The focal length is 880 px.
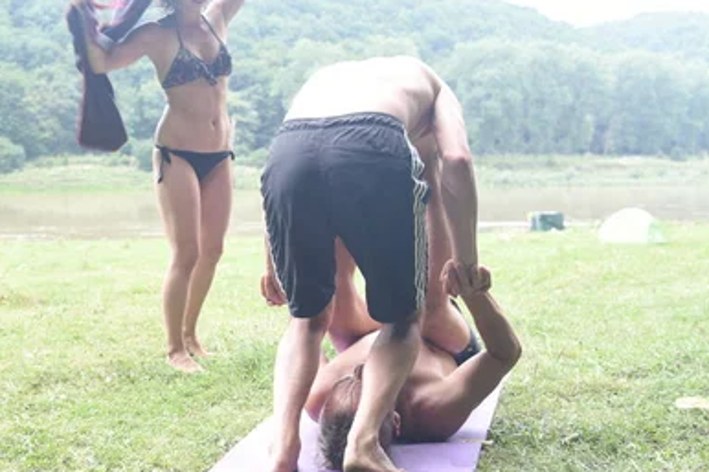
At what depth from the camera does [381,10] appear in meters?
31.2

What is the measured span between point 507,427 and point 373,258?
93 centimetres

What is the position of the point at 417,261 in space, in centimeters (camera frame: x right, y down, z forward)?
(18, 7, 262)

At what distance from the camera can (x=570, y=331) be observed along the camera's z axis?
4.75 m

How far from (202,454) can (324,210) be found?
0.97 metres

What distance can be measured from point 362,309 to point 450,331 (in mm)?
329

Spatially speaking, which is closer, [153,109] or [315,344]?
[315,344]

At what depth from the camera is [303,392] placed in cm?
273

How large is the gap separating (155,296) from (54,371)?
2447mm

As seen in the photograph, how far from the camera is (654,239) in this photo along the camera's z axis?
1054 centimetres

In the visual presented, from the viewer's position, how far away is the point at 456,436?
119 inches

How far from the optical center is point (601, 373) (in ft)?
12.2

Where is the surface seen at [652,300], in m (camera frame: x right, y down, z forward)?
(1.82, 0.39, 5.55)

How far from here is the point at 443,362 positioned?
312 centimetres

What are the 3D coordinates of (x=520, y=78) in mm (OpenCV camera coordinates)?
(6854, -6542, 36650)

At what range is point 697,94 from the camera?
41.6 metres

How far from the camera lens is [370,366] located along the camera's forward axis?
2660mm

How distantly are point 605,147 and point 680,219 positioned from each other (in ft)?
67.3

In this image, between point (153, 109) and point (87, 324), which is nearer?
point (87, 324)

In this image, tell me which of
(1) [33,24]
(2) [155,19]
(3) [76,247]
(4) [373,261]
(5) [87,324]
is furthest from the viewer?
(1) [33,24]

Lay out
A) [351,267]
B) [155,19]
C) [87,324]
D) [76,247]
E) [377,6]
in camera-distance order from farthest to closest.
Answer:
[377,6] → [76,247] → [87,324] → [155,19] → [351,267]

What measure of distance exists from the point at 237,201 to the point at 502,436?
2117 centimetres

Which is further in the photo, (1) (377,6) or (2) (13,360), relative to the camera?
(1) (377,6)
